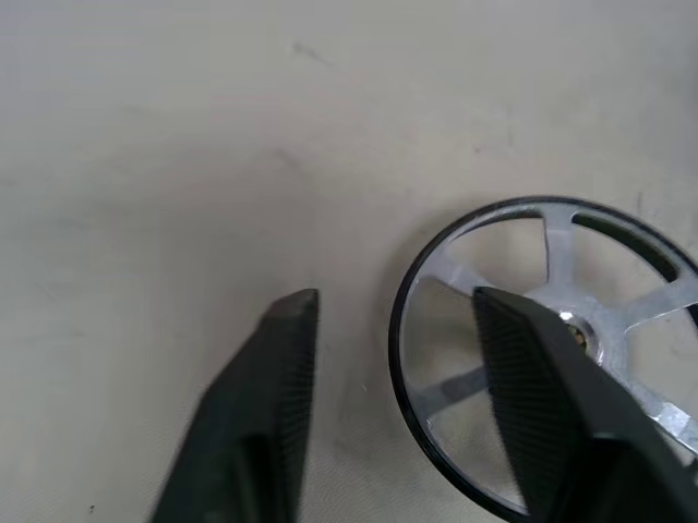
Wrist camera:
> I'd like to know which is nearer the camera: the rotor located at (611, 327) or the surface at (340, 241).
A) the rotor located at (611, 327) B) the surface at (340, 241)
A
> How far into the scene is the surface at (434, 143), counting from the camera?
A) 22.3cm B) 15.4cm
B
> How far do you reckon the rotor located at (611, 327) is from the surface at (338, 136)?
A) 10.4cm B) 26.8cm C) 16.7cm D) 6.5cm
A
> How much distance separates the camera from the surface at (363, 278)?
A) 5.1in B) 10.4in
A
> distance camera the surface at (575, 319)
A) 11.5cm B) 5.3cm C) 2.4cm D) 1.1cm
A
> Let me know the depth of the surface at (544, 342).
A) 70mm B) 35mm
A
